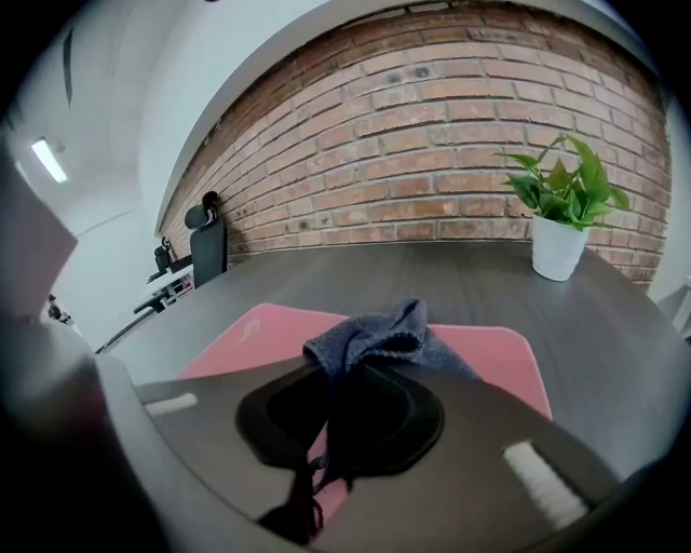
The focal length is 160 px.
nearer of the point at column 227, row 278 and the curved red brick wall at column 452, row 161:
the curved red brick wall at column 452, row 161
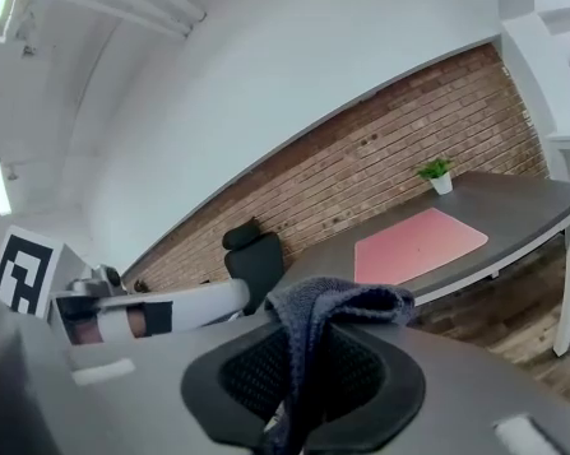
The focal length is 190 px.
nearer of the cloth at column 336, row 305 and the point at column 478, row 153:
the cloth at column 336, row 305
